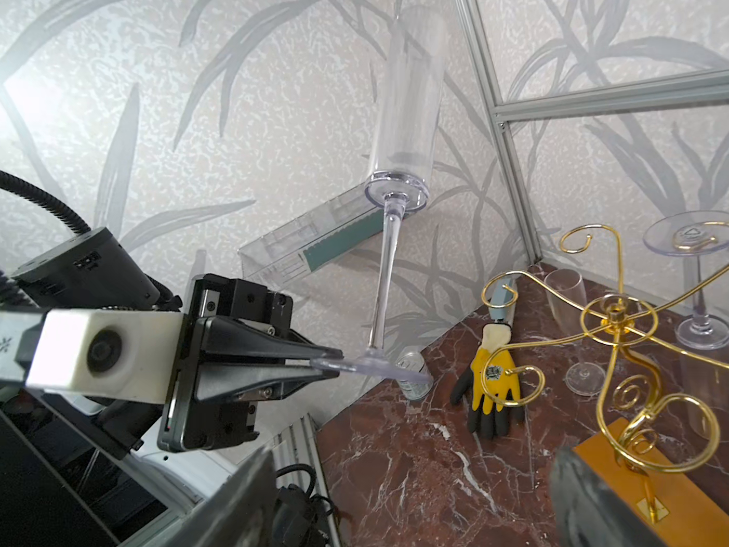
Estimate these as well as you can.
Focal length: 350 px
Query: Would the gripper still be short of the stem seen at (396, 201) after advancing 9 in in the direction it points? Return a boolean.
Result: False
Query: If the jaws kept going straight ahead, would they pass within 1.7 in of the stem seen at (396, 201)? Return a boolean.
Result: True
